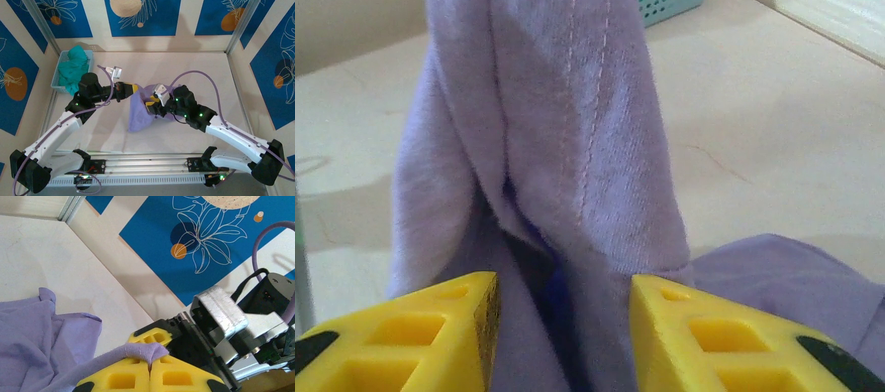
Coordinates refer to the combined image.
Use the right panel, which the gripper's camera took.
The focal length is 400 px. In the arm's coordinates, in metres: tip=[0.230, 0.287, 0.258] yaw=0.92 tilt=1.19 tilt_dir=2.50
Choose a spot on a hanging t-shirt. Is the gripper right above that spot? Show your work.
Hanging t-shirt: at (562, 90)
Spot straight below the gripper: (567, 317)
Error right in the image: about 0.000 m
Error up in the image: about 0.029 m
Image right, in the arm's axes = (cos(yaw), sin(yaw)) = (cos(0.92), sin(0.92)) = (0.606, 0.796)
Image up, in the arm's axes = (-sin(yaw), cos(yaw)) = (-0.796, 0.606)
Move = error right * image right + error up * image up = 0.000 * (0.606, 0.796) + 0.029 * (-0.796, 0.606) = (-0.023, 0.018) m
Target = tip + move = (0.230, 0.287) + (-0.023, 0.018) = (0.207, 0.305) m
Length of the move = sqrt((-0.023)^2 + 0.018^2) = 0.029 m
Lined up (within 0.02 m)? 0.029 >= 0.02, so no
